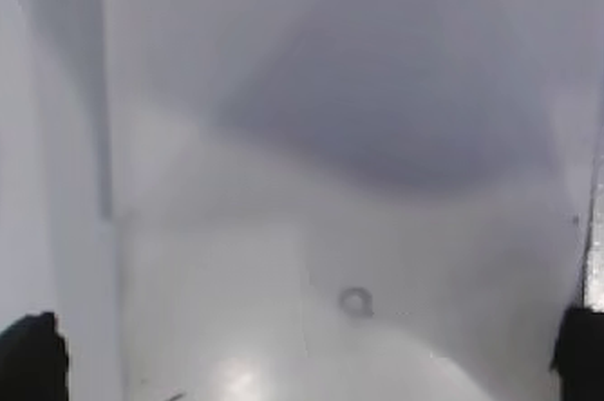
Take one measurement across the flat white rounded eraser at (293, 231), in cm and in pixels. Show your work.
True size ≈ 6.2 cm
Edge pixels: (120, 231), (585, 231)
Apparent size = 585 - 120 = 465 px
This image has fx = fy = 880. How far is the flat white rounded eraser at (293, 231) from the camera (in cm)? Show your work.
Depth = focal length · true size / apparent size = 880 · 6.2 / 465 = 11.7 cm
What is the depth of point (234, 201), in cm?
11.7
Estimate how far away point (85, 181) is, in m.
0.147
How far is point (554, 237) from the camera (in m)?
0.119
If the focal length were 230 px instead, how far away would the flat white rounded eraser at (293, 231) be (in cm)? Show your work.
Depth = focal length · true size / apparent size = 230 · 6.2 / 465 = 3.1 cm
